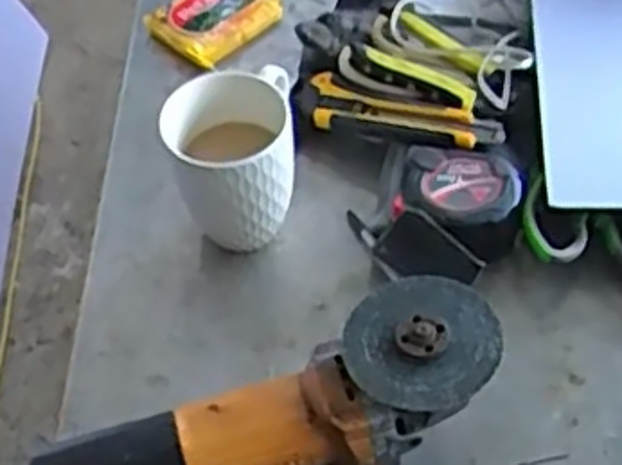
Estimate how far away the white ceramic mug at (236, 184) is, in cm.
69.5
